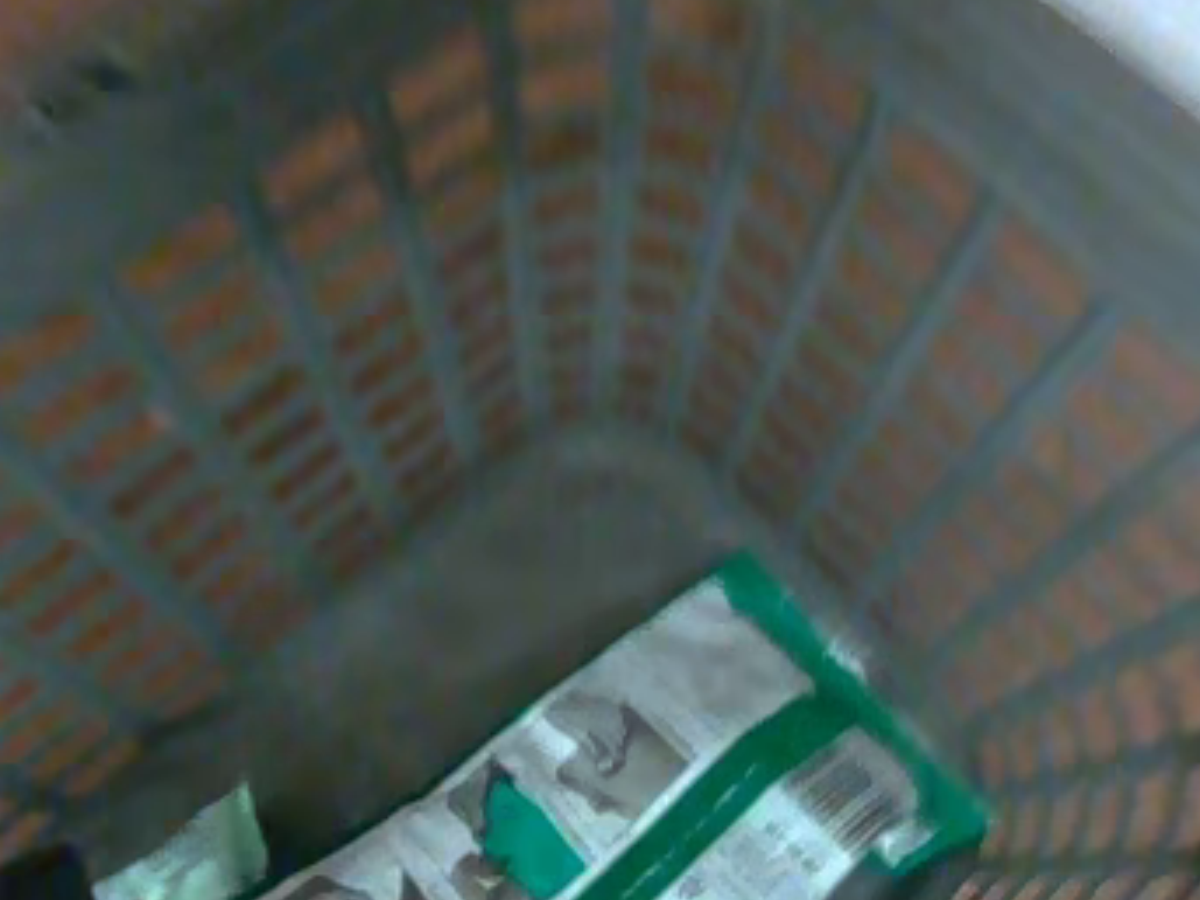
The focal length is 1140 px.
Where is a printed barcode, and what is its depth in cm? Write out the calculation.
Pixel: (851, 782)
Edge pixels: (824, 750), (884, 831)
Size in pixels = √((884 - 824)² + (831 - 750)²) = 101 px
Real size ≈ 3.3 cm
Distance = focal length · real size / size in pixels = 1140 · 3.3 / 101 = 37.2 cm
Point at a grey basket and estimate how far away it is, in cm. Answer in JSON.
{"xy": [624, 201], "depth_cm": 32.7}
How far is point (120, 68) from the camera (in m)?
0.20
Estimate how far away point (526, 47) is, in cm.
26.2
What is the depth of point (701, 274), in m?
0.35
